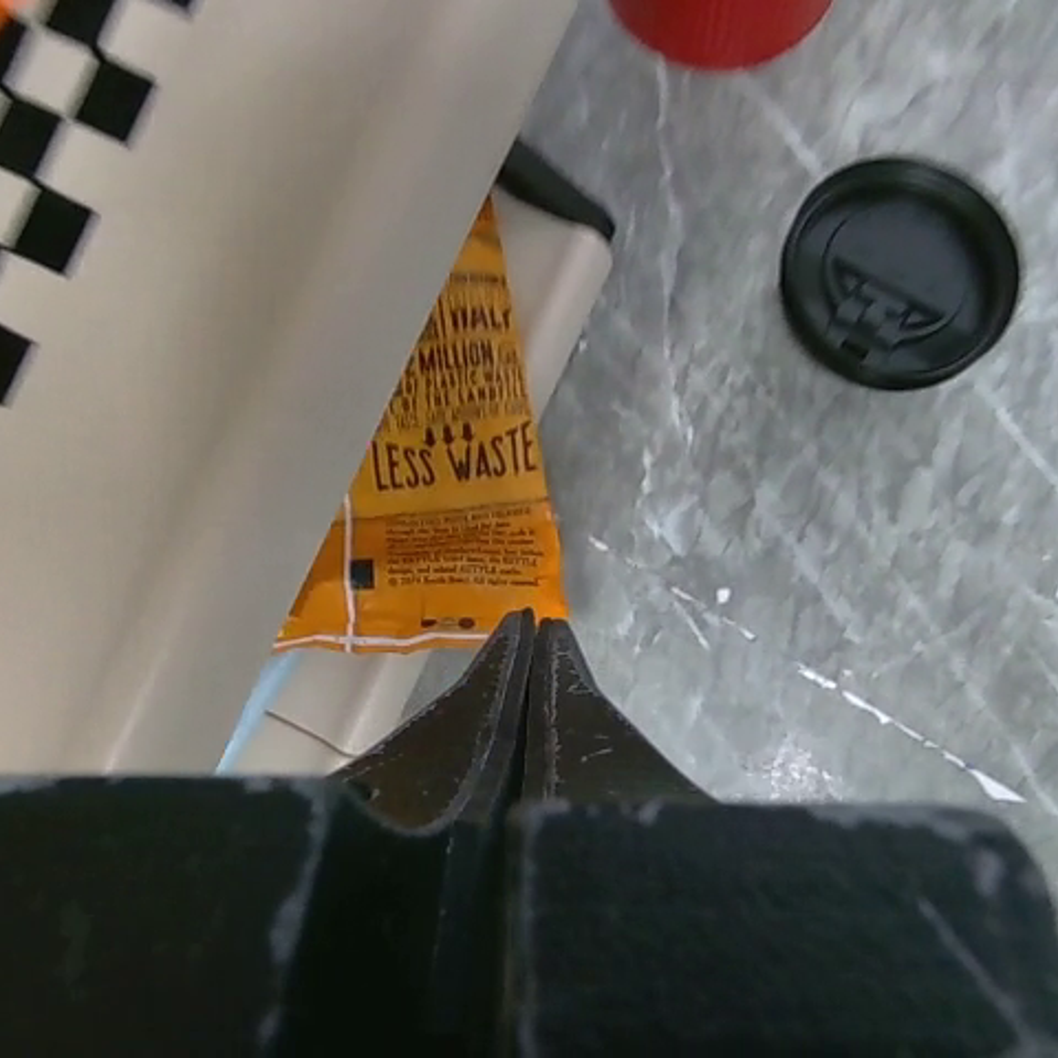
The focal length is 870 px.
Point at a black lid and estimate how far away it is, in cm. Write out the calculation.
Position in the image: (898, 254)
Endpoints: (790, 232), (1009, 319)
Size in the image = sqrt((1009 - 790)^2 + (319 - 232)^2) = 236 px
True size ≈ 9.3 cm
Distance from the camera = focal length * true size / size in the image = 870 * 9.3 / 236 = 34.3 cm
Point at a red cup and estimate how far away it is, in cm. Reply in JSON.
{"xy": [713, 34], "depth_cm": 34.6}
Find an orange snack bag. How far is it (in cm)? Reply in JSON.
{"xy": [441, 538], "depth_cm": 30.8}
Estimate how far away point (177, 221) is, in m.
0.142
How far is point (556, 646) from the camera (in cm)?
12.5
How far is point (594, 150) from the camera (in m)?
0.370
